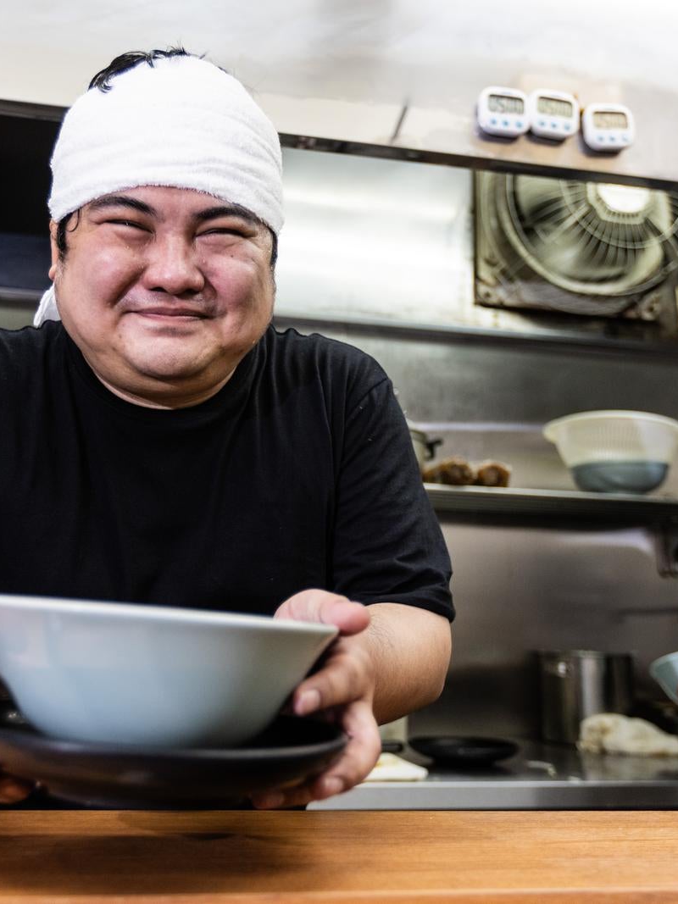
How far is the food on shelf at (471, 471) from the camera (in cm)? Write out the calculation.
Opposite edges: (421, 471), (510, 474)
True size ≈ 23.1 cm
Size in the image = √((510 - 421)² + (474 - 471)²) = 89 px
Focal length ≈ 930 px
Depth = focal length × true size / size in the image = 930 × 23.1 / 89 = 241.4 cm
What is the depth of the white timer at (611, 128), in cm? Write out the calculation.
Opposite edges: (580, 128), (635, 128)
True size ≈ 9.0 cm
Size in the image = 635 - 580 = 55 px
Depth = focal length × true size / size in the image = 930 × 9.0 / 55 = 152.2 cm
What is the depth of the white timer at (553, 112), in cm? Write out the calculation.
Opposite edges: (554, 90), (554, 141)
True size ≈ 8.4 cm
Size in the image = 141 - 90 = 51 px
Depth = focal length × true size / size in the image = 930 × 8.4 / 51 = 153.2 cm
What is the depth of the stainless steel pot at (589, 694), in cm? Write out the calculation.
Opposite edges: (540, 698), (633, 698)
True size ≈ 25.4 cm
Size in the image = 633 - 540 = 93 px
Depth = focal length × true size / size in the image = 930 × 25.4 / 93 = 254.0 cm
